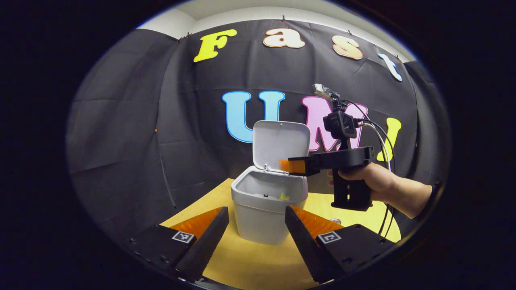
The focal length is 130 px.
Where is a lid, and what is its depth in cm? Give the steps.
Pixel: (280, 137)
Edges: (252, 145), (308, 148)
Size in pixels = √((308 − 252)² + (148 − 145)²) = 56 px
Real size ≈ 19.6 cm
Depth = focal length × real size / size in pixels = 130 × 19.6 / 56 = 45.5 cm
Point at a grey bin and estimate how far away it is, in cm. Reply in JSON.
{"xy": [264, 184], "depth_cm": 49.6}
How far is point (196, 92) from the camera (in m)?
0.666
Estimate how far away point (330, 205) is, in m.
0.596
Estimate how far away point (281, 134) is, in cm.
41.5
